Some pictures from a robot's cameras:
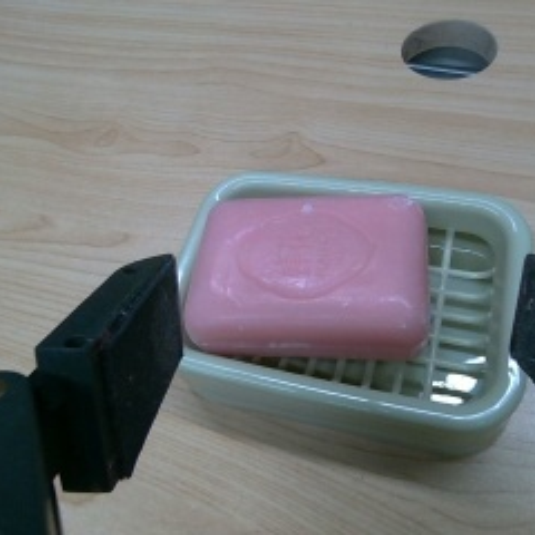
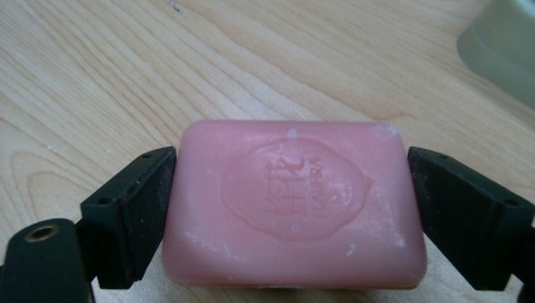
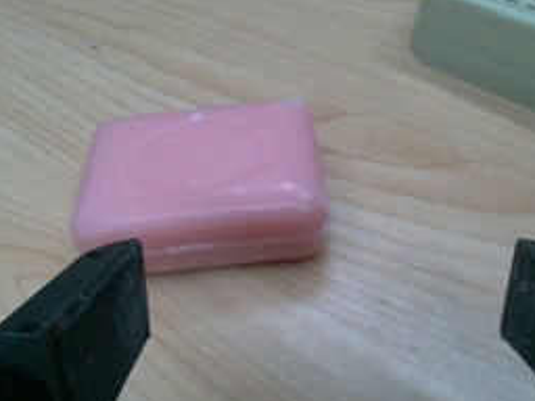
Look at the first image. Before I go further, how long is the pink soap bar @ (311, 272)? 77 millimeters
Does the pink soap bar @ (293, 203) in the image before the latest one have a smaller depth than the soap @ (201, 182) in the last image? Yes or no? yes
